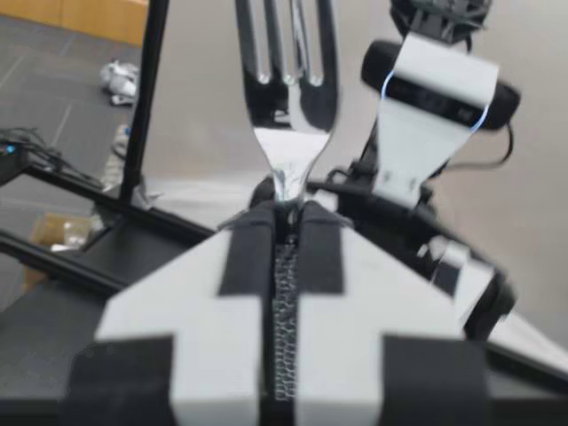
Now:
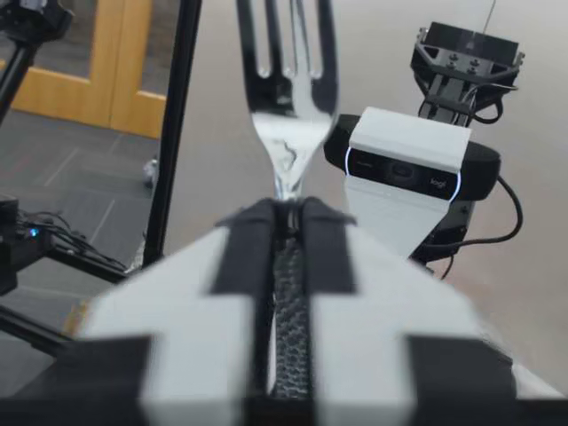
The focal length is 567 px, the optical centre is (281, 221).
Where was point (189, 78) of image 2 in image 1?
[168, 0]
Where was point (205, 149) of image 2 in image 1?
[183, 71]
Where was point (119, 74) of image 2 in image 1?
out of view
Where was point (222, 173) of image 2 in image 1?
[199, 95]
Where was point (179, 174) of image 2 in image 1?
[157, 96]
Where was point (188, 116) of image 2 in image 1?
[167, 38]
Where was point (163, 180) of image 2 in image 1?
[142, 102]
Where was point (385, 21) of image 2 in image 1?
out of view
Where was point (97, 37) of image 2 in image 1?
out of view
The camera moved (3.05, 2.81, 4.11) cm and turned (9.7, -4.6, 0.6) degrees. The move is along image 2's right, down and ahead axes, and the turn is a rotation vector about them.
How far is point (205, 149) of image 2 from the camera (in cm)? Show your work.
Same point in image 1: (183, 71)
Lens distortion: small
Corrected for the turn = (183, 71) rotated by (-9.7, 4.6, -0.6) degrees = (231, 172)
Shift in x = 231 - 205 = 26 px
Pixels from centre = 231 - 281 = -50 px
Depth = (focal length * move right - pixels from centre * move ahead) / shift = (567 * 3.05 - (-50) * 4.11) / 26 = (1729.35 - (-205.5)) / 26 = 1934.85 / 26 = 74.4 cm
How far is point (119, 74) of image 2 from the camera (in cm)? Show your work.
Same point in image 1: out of view, so can't triangulate
Depth: about 276.3 cm
